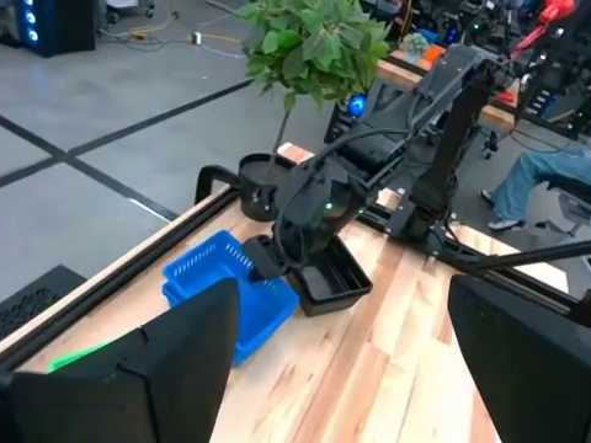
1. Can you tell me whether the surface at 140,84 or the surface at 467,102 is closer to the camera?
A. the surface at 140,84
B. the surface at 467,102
B.
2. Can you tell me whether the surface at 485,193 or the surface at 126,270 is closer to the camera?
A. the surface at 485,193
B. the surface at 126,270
B.
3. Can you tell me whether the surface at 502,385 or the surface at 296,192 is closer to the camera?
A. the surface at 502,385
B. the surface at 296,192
A.
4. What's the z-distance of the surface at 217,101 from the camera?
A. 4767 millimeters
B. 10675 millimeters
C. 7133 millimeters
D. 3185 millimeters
D.
